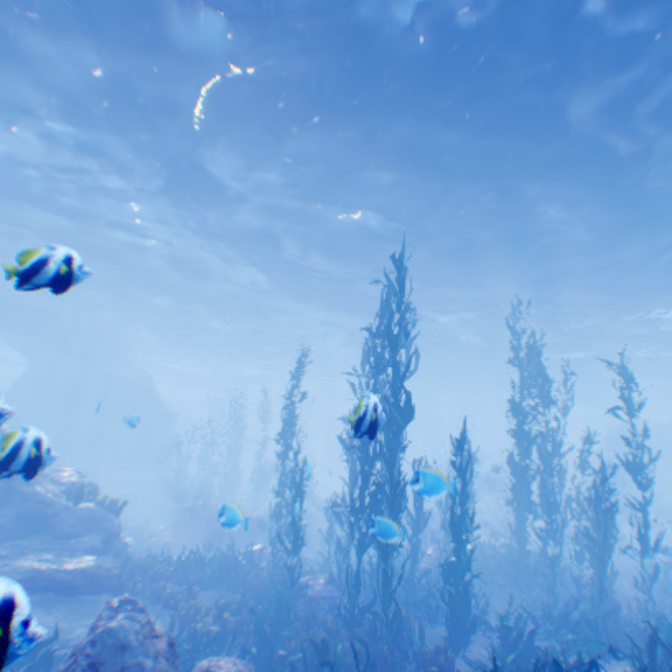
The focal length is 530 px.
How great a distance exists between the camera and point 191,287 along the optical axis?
29.1 metres

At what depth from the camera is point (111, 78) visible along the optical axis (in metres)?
13.8

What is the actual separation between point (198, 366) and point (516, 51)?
46223 mm

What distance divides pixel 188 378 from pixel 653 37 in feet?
186

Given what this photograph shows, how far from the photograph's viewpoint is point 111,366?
37.8 meters

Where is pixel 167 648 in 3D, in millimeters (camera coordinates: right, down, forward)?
(-2033, 3853, 6574)

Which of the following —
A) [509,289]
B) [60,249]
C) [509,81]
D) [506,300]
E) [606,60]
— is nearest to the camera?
[60,249]

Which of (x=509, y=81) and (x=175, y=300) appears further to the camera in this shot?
(x=175, y=300)

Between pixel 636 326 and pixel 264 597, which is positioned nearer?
pixel 264 597

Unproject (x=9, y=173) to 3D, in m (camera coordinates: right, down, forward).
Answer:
(-10.53, -5.24, 19.14)

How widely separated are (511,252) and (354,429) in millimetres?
16716

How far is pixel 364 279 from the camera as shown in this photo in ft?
82.9

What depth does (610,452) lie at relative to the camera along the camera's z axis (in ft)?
125

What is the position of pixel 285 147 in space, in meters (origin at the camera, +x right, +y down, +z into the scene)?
(-1.31, -5.31, 15.63)

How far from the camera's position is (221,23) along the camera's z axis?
11.7m

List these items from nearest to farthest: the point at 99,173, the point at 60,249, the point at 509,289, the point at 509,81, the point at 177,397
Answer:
the point at 60,249
the point at 509,81
the point at 99,173
the point at 509,289
the point at 177,397

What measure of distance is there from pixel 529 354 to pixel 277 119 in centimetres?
945

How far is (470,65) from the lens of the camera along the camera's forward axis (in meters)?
11.7

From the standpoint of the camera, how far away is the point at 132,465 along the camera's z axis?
1498 inches

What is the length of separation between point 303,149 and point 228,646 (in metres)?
12.8

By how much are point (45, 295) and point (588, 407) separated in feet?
183

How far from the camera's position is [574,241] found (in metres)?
19.1

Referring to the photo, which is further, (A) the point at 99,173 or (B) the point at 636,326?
(B) the point at 636,326
